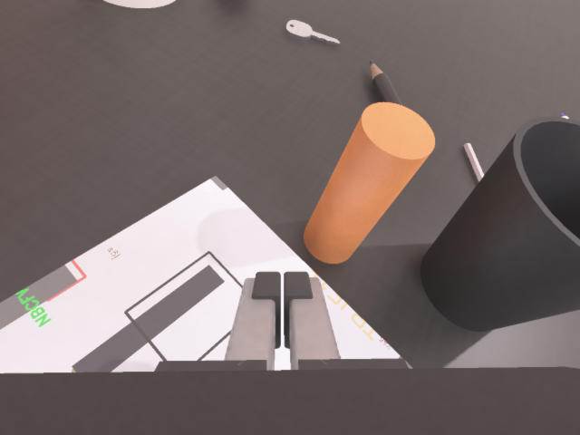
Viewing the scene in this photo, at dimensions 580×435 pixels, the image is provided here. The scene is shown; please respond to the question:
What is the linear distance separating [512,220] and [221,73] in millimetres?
216

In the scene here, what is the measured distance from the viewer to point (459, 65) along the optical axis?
0.36 metres

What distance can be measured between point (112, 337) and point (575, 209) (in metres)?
0.22

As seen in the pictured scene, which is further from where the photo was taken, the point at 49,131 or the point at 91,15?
the point at 91,15

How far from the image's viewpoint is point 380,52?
1.118ft

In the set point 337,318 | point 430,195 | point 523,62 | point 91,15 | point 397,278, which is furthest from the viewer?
point 523,62

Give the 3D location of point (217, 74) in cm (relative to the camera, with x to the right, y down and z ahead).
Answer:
(-5.3, -10.3, 27.4)

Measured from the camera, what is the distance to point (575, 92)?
1.253 feet

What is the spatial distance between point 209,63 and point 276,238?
164mm

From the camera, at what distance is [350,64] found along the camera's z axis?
319 mm

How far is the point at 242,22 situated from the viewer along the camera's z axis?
1.042 ft

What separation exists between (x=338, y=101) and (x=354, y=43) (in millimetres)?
88

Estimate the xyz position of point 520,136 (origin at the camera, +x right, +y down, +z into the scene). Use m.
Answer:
(0.093, -0.033, 0.153)

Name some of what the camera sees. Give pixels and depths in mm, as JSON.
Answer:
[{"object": "cylinder", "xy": [367, 178], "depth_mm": 151}, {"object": "key", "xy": [306, 33], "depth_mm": 324}, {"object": "cup", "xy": [514, 236], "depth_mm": 145}]

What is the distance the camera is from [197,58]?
27.9 cm

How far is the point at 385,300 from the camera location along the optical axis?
20.5 cm

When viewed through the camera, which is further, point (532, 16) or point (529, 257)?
point (532, 16)

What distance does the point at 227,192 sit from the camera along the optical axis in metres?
0.19
